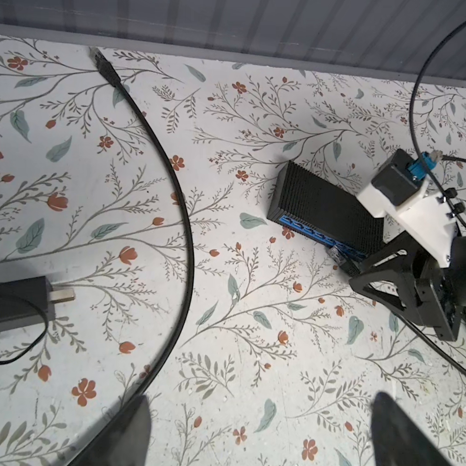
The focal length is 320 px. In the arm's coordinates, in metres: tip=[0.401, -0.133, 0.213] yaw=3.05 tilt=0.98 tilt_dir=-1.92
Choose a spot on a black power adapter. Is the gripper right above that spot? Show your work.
Black power adapter: pixel (9, 303)
Going straight down, the gripper lands at: (170, 407)
Gap right in the image ≈ -0.118 m
Gap up in the image ≈ 0.059 m
Image right, in the arm's axes = (cos(yaw), sin(yaw)) = (cos(3.05), sin(3.05)) = (-0.996, 0.091)
Image up, in the arm's axes = (-sin(yaw), cos(yaw)) = (-0.091, -0.996)
Move = gap right × image right + gap up × image up = -0.118 × (-0.996, 0.091) + 0.059 × (-0.091, -0.996) = (0.112, -0.070) m
New position = tip + move = (0.401, -0.133) + (0.112, -0.070) = (0.513, -0.203) m
Distance to move = √(0.112² + (-0.070)²) = 0.132 m
Lined up (within 0.02 m)? 0.132 ≥ 0.02, so no
